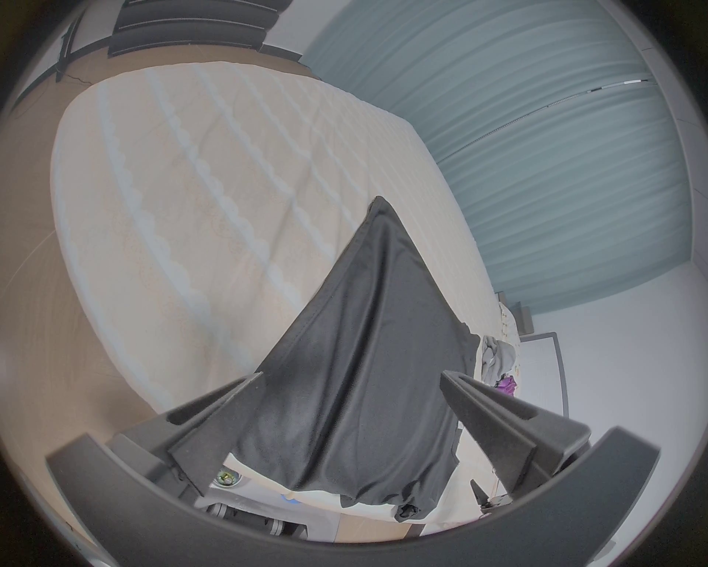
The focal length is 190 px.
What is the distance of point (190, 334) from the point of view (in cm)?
12.0

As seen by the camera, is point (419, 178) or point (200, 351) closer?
point (200, 351)

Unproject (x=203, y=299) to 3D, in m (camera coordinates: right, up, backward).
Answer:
(-0.123, -0.013, -0.132)

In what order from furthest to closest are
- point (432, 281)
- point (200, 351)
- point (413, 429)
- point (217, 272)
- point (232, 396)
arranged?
point (432, 281) > point (413, 429) > point (217, 272) > point (200, 351) > point (232, 396)

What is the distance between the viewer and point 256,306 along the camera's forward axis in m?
0.161

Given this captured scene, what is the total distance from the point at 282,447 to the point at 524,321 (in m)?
2.082

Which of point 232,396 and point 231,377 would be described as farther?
point 231,377

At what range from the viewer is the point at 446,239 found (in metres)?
0.620

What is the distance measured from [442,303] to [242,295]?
416 millimetres

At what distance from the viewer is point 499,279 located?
149.3cm

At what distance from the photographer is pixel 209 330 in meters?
0.130

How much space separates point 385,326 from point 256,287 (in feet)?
0.596

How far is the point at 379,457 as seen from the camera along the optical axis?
0.653 feet

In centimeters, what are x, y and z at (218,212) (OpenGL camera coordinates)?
(-12.9, 6.7, -15.3)

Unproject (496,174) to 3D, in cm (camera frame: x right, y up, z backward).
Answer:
(103.4, 78.9, -106.5)

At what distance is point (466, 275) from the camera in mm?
700

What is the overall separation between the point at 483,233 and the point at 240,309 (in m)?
1.731

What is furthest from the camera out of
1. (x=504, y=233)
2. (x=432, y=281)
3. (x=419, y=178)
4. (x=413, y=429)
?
(x=504, y=233)

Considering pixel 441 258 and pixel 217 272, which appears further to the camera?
pixel 441 258

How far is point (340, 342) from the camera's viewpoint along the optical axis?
20.8 centimetres

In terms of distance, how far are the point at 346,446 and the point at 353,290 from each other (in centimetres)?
18.3

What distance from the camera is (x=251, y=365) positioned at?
0.477ft

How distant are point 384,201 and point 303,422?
1.213ft
